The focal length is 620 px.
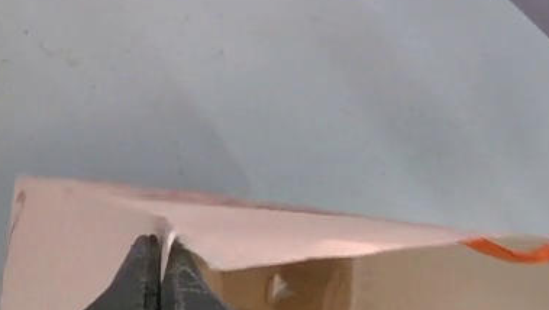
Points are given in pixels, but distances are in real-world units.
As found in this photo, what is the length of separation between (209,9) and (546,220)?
1.184 ft

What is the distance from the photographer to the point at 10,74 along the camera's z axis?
49.1 centimetres

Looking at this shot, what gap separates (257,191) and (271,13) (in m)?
0.210

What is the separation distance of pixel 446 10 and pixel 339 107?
0.214m

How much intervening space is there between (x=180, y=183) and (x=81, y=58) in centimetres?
14.5

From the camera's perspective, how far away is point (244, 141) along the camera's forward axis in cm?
53.2

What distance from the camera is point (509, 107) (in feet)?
2.172

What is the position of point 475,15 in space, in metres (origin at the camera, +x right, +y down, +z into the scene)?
(0.215, -0.152, 0.731)

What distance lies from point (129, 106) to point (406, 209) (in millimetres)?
248

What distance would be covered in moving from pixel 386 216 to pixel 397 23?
23.9 cm

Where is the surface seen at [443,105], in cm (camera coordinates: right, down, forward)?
(15.8, -4.7, 63.4)

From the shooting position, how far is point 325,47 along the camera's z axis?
62.8cm

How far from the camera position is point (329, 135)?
1.859ft

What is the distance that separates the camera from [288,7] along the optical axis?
0.642 meters

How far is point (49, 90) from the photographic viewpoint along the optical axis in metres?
0.495

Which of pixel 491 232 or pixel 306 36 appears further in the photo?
pixel 306 36

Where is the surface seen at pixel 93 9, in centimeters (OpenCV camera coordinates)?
(-16.7, -13.4, 55.8)

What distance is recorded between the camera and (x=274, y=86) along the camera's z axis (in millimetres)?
578

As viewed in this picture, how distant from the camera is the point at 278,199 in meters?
0.511

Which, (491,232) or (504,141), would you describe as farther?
(504,141)
